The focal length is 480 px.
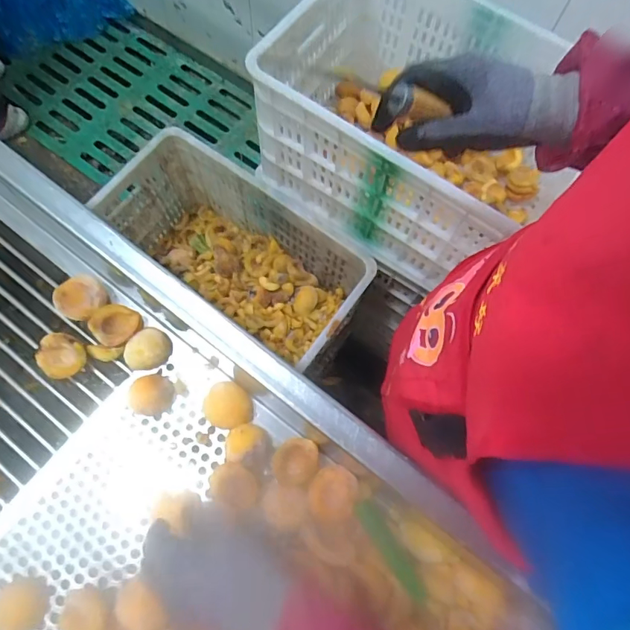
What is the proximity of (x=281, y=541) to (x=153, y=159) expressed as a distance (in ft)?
2.795

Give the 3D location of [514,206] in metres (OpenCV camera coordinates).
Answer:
(0.407, -0.221, 0.973)

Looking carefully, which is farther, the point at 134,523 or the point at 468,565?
the point at 134,523

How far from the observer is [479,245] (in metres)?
0.729

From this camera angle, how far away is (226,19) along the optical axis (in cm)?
165.3

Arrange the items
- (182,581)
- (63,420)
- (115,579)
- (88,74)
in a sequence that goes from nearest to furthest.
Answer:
(182,581), (115,579), (63,420), (88,74)

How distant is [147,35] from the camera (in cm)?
211.7

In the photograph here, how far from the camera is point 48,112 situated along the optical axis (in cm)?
185.5

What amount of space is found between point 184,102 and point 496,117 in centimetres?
185.0

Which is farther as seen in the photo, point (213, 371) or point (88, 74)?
point (88, 74)

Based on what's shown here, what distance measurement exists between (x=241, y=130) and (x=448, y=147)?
1.668m

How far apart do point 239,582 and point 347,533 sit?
120 mm

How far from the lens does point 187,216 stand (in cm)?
126.5

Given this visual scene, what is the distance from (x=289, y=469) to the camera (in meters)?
0.531

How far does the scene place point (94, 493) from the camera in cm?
53.8

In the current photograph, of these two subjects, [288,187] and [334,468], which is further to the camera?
[288,187]

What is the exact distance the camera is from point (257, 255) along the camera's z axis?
1145 mm

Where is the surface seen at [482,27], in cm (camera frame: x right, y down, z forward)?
(29.6, -51.0, 84.7)

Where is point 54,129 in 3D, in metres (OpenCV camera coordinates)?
(-1.001, -0.715, 1.839)

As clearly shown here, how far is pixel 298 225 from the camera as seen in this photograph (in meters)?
1.001

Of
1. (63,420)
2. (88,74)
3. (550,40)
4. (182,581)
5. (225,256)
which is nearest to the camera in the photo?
(182,581)

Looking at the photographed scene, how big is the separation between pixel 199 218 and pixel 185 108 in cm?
90.9

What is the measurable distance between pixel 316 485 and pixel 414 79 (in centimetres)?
41.0
